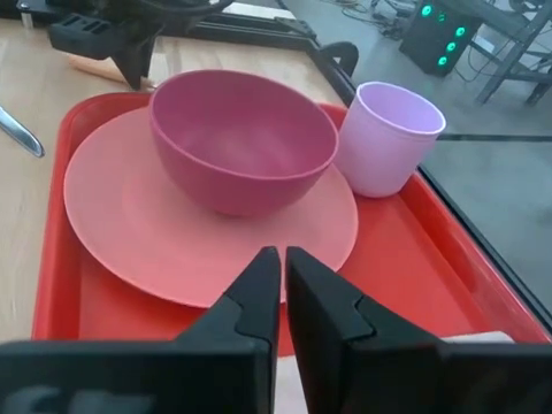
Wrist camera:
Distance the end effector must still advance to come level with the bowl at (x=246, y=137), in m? 0.277 metres
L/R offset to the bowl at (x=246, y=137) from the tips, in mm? left 15 millimetres
